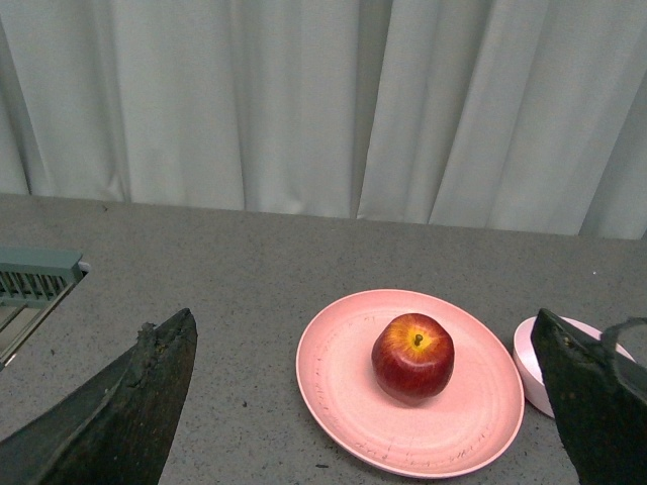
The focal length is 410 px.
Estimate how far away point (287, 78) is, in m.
0.607
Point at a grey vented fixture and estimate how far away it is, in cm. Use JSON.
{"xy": [36, 277], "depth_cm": 58.6}
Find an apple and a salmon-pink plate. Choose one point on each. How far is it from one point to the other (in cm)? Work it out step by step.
Apple: at (411, 356), depth ≈ 36.9 cm
Salmon-pink plate: at (446, 437), depth ≈ 37.4 cm
Gap in the image plane ≈ 8.4 cm
Depth gap = 37.4 - 36.9 = 0.5 cm
Distance = √(gap in the image plane² + depth gap²) = √(8.4² + 0.5²) = 8.4 cm
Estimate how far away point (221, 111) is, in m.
0.640
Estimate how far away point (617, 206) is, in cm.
69.9
